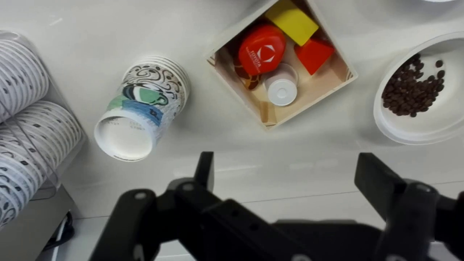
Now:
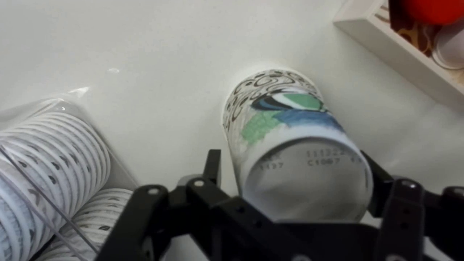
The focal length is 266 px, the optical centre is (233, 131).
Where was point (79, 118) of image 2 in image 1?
[29, 50]
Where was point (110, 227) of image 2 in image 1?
[40, 126]
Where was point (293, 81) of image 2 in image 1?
[158, 78]
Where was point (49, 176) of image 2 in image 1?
[3, 88]
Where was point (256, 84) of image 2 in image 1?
[138, 73]
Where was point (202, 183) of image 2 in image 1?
on the gripper
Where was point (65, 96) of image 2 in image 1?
[20, 31]
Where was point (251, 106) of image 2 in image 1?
[123, 88]
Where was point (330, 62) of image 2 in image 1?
[202, 67]
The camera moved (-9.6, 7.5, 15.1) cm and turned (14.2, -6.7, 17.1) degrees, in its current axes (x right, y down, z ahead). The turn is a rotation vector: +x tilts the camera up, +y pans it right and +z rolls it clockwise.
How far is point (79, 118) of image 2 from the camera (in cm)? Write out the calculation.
In image 1: (29, 50)
Lens distortion: small
Without the rotation = (29, 50) rotated by (-14.2, 6.7, -17.1) degrees = (73, 173)
Shift in y = 173 - 118 = 55 px
Pixels from centre = 173 - 131 = 42 px
Depth = (focal length * move down - pixels from centre * move ahead) / shift = (266 * 7.5 - 42 * 15.1) / 55 = (1995 - 634.2) / 55 = 1360.8 / 55 = 24.7 cm
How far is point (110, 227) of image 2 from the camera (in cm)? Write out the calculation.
In image 1: (40, 126)
Lens distortion: small
Without the rotation = (40, 126) rotated by (-14.2, 6.7, -17.1) degrees = (92, 242)
Shift in x = 92 - 110 = -18 px
Pixels from centre = 92 - 233 = -141 px
Depth = (focal length * move right - pixels from centre * move ahead) / shift = (266 * (-9.6) - (-141) * 15.1) / (-18) = (-2553.6 - (-2129.1)) / (-18) = -424.5 / (-18) = 23.6 cm
